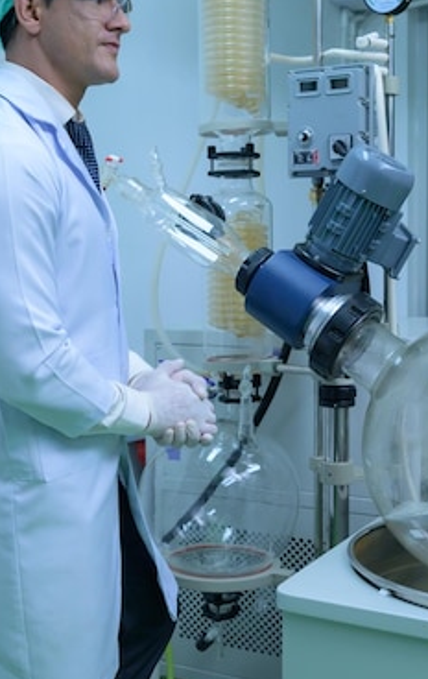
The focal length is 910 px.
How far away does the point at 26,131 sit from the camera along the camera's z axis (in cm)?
136

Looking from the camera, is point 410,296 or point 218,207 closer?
point 218,207

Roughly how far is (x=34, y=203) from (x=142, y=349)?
1.23 metres

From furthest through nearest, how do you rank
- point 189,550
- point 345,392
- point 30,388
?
point 189,550 > point 345,392 > point 30,388

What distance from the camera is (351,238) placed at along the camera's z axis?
1297 millimetres

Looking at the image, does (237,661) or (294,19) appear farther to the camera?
(294,19)

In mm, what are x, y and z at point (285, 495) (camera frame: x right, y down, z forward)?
(161, 353, 2061)

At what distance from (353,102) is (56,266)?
63 centimetres

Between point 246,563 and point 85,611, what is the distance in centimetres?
61

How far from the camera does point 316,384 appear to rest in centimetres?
184

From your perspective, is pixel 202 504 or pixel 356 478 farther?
pixel 202 504

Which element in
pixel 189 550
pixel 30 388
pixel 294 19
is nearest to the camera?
pixel 30 388

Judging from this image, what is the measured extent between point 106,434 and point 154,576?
37 cm

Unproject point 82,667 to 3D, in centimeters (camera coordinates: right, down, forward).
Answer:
(-20, 49, 137)

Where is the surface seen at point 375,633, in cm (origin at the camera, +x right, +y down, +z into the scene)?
(18, 34, 104)

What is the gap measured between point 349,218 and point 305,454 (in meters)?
0.92

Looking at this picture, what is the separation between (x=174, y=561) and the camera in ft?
6.32

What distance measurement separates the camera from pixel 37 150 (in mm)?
1335

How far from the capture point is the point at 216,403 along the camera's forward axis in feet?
6.66

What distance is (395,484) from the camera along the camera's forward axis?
1219mm

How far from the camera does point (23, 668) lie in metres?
1.34

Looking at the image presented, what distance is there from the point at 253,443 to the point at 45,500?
2.59 feet

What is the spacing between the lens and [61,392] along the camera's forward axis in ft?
4.22
